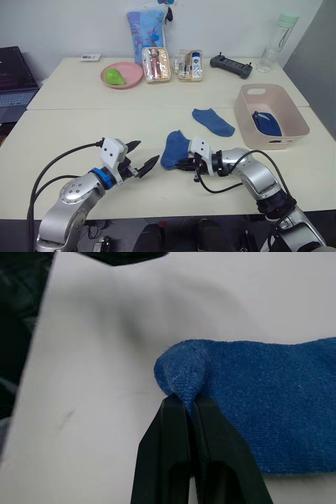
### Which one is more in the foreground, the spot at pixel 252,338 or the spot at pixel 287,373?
spot at pixel 287,373

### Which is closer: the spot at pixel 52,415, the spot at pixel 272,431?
spot at pixel 272,431

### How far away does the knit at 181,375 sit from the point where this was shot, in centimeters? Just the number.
9.0

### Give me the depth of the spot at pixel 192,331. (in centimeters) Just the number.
16.2

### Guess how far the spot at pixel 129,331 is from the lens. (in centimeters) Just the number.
17.5

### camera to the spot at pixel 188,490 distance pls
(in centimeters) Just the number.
6.2

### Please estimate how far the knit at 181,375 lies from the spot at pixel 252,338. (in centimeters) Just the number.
7.9

